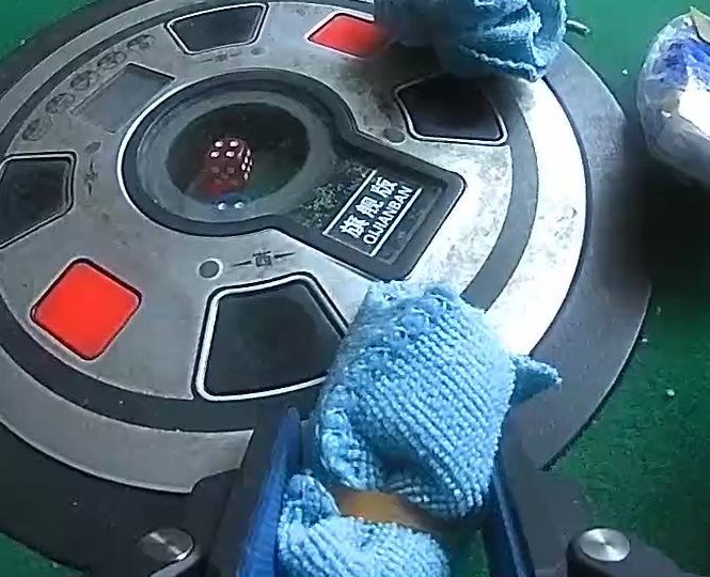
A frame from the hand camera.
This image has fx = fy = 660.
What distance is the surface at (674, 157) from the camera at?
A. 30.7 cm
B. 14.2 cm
B. 14.2 cm
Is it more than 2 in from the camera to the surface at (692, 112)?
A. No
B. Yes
B. Yes
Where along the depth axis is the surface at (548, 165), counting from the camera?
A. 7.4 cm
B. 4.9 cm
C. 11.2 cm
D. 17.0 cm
D. 17.0 cm
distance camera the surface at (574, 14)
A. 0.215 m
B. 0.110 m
A. 0.215 m
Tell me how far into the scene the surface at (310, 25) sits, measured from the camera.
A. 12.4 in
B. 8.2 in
B. 8.2 in
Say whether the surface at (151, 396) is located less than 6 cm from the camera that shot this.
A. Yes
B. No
B. No
